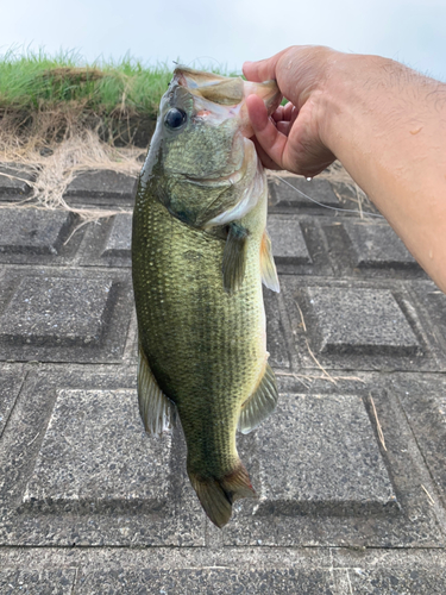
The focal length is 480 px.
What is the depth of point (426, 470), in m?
0.52
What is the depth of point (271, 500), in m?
0.48
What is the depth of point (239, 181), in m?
0.37
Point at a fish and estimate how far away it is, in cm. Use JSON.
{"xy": [203, 281], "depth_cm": 36.5}
